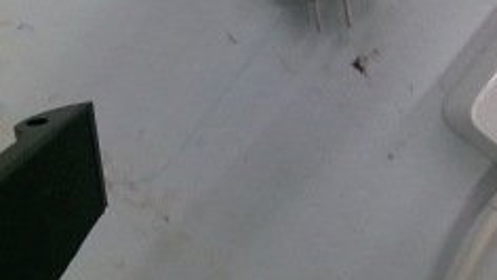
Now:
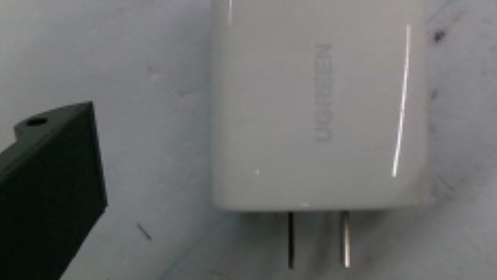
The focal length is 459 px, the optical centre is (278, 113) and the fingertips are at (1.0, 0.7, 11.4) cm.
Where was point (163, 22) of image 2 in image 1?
out of view
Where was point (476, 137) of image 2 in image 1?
out of view
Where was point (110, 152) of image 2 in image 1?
out of view
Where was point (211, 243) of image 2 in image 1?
[273, 39]
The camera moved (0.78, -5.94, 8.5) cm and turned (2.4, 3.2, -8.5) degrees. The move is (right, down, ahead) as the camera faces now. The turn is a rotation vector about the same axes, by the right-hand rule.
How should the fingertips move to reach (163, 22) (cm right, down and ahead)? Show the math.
Same point in image 1: out of view, so can't triangulate
Depth by eye ≈ 12.1 cm
Right of the camera = (x - centre x) · depth / focal length = (163 - 278) · 12.1 / 459 = -3.0 cm
Down from the camera = (y - centre y) · depth / focal length = (22 - 113) · 12.1 / 459 = -2.4 cm
Offset = (right, down, depth) - fingertips = (-3.0, -2.4, 12.1) - (1.0, 0.7, 11.4) = (-4.0, -3.1, 0.7) cm
Would the fingertips close on that exact spot? no
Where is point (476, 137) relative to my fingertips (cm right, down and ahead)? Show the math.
Same point in image 1: out of view, so can't triangulate
Depth by eye ≈ 12.3 cm
Right of the camera = (x - centre x) · depth / focal length = (476 - 278) · 12.3 / 459 = 5.3 cm
Down from the camera = (y - centre y) · depth / focal length = (137 - 113) · 12.3 / 459 = 0.6 cm
Offset = (right, down, depth) - fingertips = (5.3, 0.6, 12.3) - (1.0, 0.7, 11.4) = (4.3, -0.1, 0.9) cm
Would the fingertips close on that exact spot? maybe
